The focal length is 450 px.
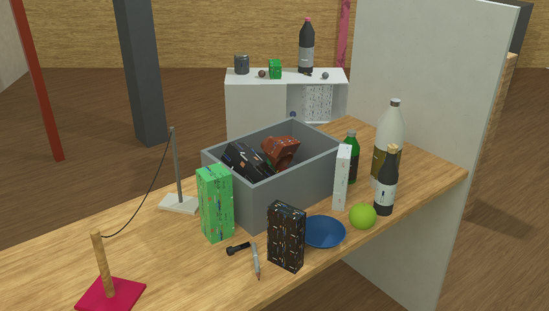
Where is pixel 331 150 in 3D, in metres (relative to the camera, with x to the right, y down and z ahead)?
(0.174, -0.015, 1.379)

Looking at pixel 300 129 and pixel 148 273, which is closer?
pixel 148 273

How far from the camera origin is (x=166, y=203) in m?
1.40

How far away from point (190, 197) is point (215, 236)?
0.22 meters

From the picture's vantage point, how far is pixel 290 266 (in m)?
1.16

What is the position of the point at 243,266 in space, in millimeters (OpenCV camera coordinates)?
(-81, 294, 1190)

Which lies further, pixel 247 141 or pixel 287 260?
pixel 247 141

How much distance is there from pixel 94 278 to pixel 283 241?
495 millimetres

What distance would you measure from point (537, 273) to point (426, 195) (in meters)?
1.27

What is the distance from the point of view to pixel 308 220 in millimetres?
1318

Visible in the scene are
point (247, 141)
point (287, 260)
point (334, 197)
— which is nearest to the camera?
point (287, 260)

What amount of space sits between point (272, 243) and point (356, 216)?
0.889 ft

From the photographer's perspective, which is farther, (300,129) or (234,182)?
(300,129)

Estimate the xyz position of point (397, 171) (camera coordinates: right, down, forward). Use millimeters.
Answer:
(357, 46, 1311)

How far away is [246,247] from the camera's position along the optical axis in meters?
1.24

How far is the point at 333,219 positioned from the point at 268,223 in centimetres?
25.5

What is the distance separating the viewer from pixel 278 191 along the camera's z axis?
128.1cm

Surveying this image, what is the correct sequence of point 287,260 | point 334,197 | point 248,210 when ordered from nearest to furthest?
point 287,260, point 248,210, point 334,197

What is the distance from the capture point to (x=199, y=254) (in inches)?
48.37

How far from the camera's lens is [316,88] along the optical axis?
2557 millimetres

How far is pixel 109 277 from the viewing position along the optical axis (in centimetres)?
105.0

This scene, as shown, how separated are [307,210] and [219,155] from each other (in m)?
0.33

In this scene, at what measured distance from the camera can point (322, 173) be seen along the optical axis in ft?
4.54
